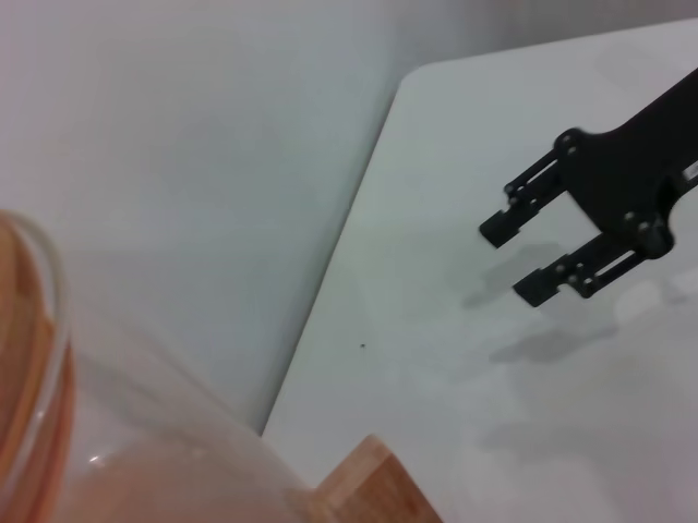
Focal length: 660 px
the surface at (434, 224) farther than the surface at (207, 67) by: 3.8 inches
how much farther the surface at (519, 110) is than the surface at (52, 134): 10.0 inches
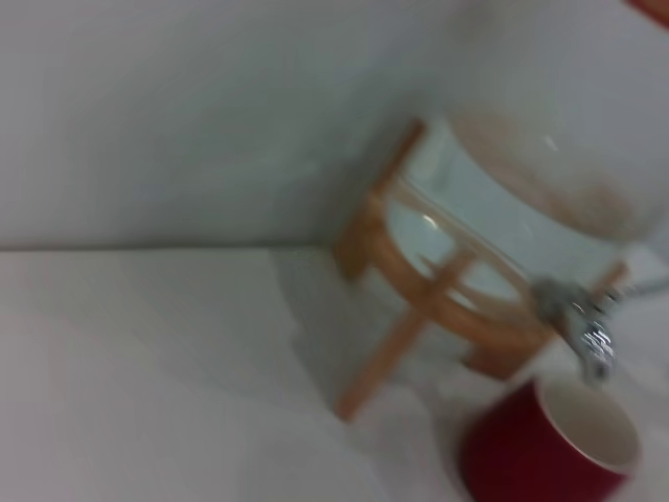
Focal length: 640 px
how much farther the surface at (623, 134) is than the surface at (105, 364): 13.2 inches
